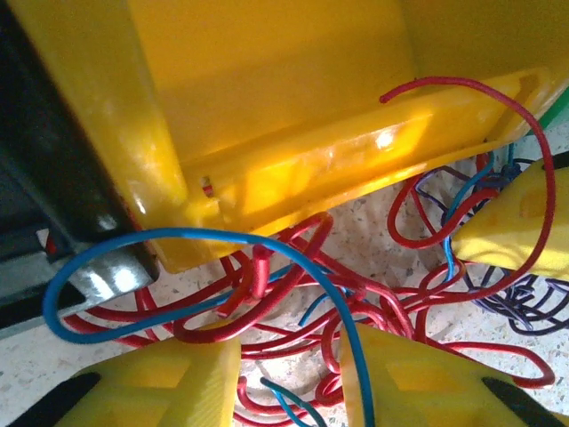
Estimate how far from the lens the yellow plastic bin at column 267, row 89 is. Round it. 5 in.
In this picture, how far from the camera is point column 266, row 328? Round it. 5 in.
which of point column 119, row 181 and point column 164, row 108 does the camera see from farther away Point column 164, row 108.
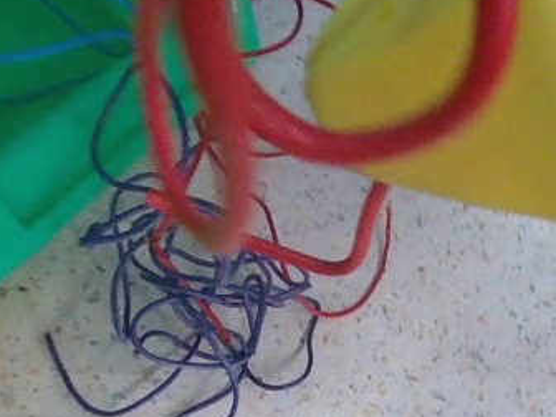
Estimate how far from the lens the green bin at column 27, row 206 is. Round it. 7 in.
In this picture, how far from the camera is point column 493, row 273? Round it. 11 in.
which of point column 318, row 397 and point column 477, row 225 does the camera see from farther away Point column 477, row 225.
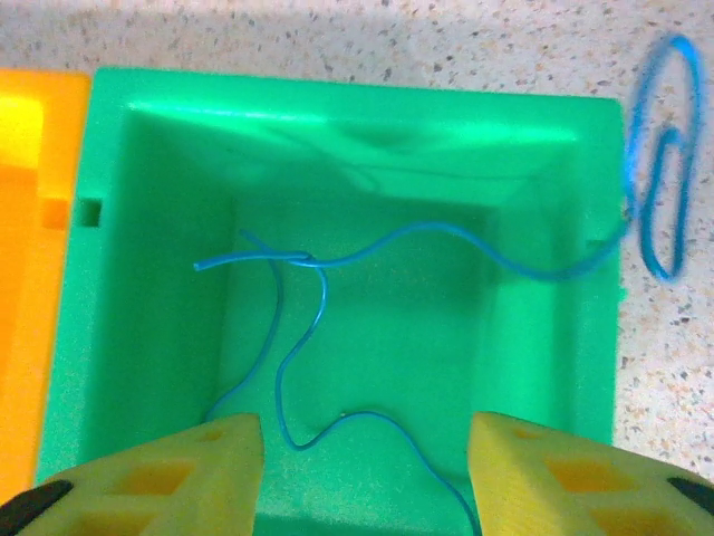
Estimate how far from the lens the green bin at column 112, row 223 is. Round it. 4 in.
In this picture, how far from the camera is point column 8, row 374? Round it. 4 in.
which of point column 676, row 341 and point column 229, row 162 does the camera see from farther away Point column 676, row 341.
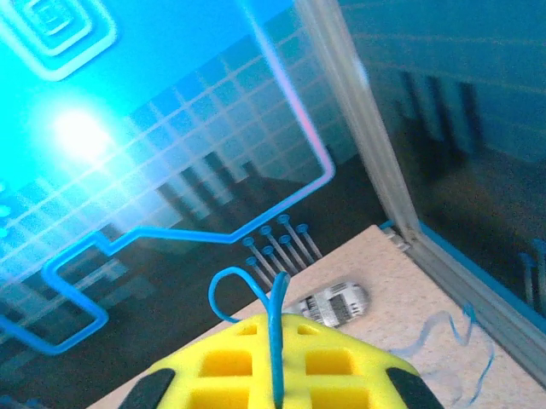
Estimate how far from the lens point column 426, row 175 is. Round it. 18 in.
In this picture, how far from the camera is the small grey toy car at column 332, row 303? Round it. 20 in.
which of point column 237, row 18 and point column 347, row 285 does the camera see from farther away Point column 347, row 285.
